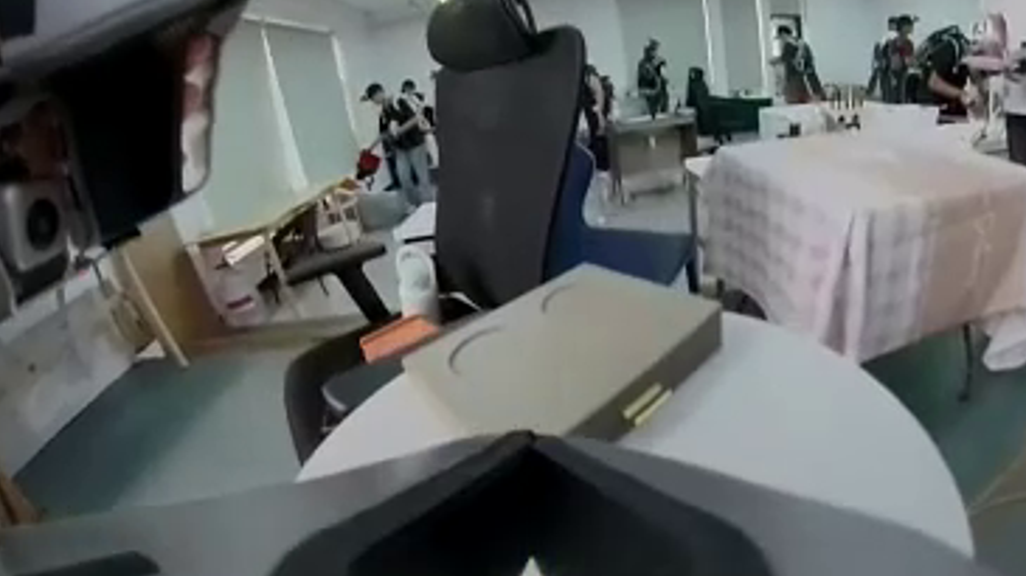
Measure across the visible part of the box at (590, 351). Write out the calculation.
Actual size ~ 26.9 cm
Opposite edges: (420, 351), (715, 351)
Size in pixels = 715 - 420 = 295 px
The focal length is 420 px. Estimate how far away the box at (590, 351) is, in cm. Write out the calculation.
Distance from the camera = focal length * actual size / size in pixels = 420 * 26.9 / 295 = 38.3 cm
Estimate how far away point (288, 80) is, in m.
4.394
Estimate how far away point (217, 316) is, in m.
2.673
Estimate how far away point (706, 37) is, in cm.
503.7
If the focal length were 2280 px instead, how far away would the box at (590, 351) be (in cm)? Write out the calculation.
Distance from the camera = focal length * actual size / size in pixels = 2280 * 26.9 / 295 = 207.9 cm
